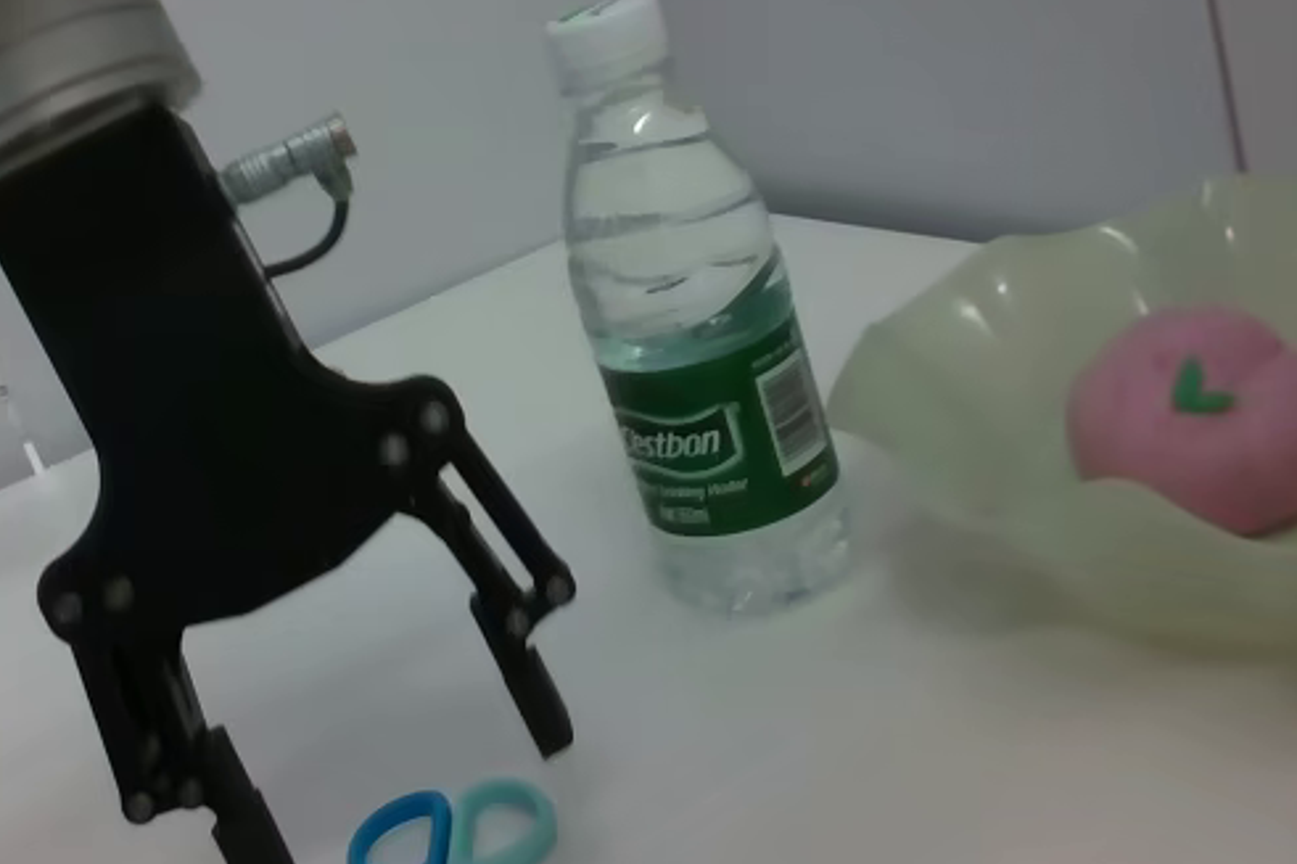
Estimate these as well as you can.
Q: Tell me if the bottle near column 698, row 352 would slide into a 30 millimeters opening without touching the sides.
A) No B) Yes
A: A) No
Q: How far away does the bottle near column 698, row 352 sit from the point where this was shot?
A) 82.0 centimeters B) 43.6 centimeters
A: B) 43.6 centimeters
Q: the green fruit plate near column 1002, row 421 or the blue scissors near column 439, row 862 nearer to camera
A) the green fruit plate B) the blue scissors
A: B) the blue scissors
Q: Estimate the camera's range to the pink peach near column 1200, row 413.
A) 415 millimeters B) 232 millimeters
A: A) 415 millimeters
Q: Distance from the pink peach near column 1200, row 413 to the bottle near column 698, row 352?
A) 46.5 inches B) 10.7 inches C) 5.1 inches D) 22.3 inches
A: C) 5.1 inches
